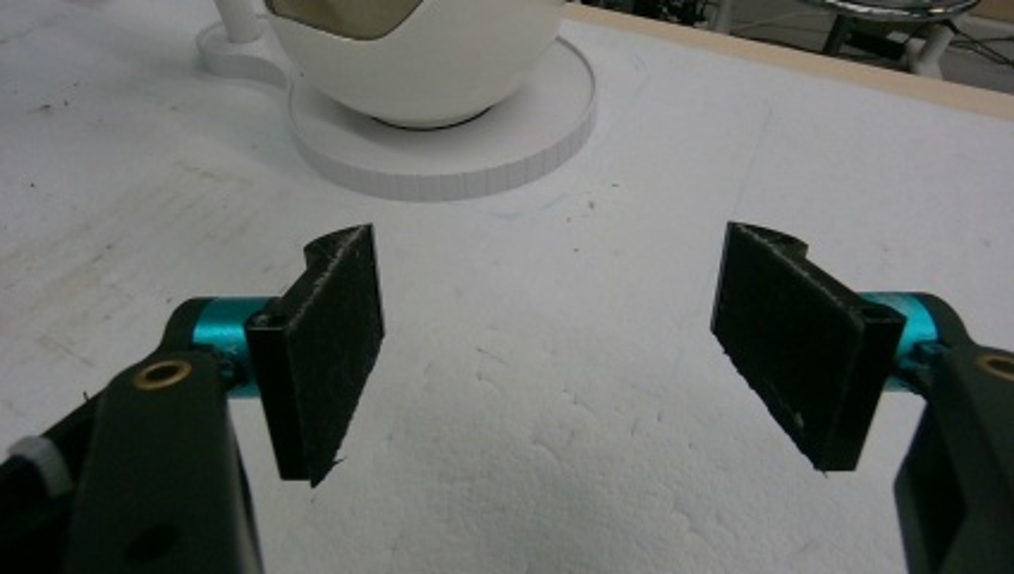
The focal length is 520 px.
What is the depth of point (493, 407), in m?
0.171
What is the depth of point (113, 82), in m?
0.314
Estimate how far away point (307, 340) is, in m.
0.080
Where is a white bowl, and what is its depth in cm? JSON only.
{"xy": [424, 77], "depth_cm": 21.0}
